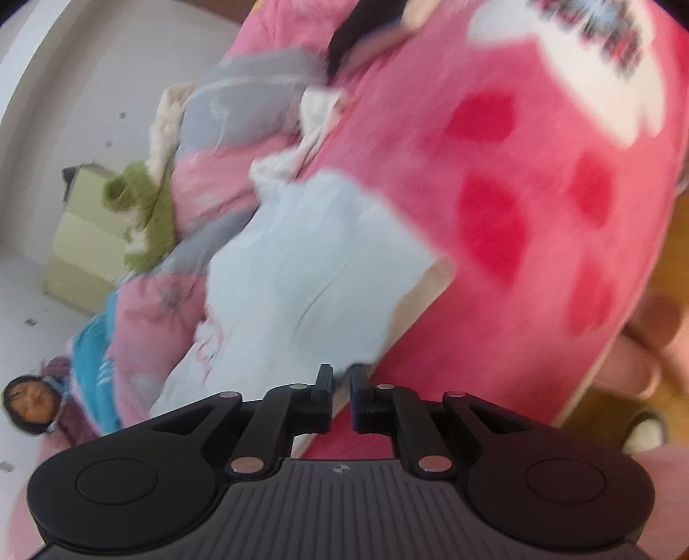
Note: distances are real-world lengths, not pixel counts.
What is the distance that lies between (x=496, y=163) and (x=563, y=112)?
6.1cm

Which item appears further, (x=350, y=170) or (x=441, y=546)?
(x=350, y=170)

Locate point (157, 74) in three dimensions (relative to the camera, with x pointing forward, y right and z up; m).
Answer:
(1.853, -1.495, 1.813)

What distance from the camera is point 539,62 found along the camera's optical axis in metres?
0.136

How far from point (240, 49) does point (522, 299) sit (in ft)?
2.457

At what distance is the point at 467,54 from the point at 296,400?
26.8 centimetres

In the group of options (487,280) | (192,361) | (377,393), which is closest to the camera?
(377,393)

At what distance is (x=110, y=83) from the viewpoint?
5.608ft

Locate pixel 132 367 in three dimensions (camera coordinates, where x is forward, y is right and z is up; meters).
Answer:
(0.587, -0.455, -0.156)

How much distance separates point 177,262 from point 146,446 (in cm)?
64.8

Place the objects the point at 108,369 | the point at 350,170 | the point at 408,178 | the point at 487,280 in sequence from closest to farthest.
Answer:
the point at 487,280 → the point at 408,178 → the point at 350,170 → the point at 108,369

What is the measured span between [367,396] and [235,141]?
0.621 meters

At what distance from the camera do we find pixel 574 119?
5.15 inches

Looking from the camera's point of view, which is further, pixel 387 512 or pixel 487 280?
pixel 487 280

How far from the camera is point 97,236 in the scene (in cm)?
179.7

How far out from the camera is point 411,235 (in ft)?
0.551

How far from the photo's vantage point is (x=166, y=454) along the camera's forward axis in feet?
0.187

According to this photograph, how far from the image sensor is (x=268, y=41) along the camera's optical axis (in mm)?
543

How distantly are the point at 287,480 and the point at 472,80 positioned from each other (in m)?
0.243

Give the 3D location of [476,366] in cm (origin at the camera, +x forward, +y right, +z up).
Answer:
(15.5, 7.1, -3.6)

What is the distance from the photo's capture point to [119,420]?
664 mm

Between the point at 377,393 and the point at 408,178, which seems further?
the point at 408,178

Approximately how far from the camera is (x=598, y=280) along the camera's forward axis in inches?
6.20
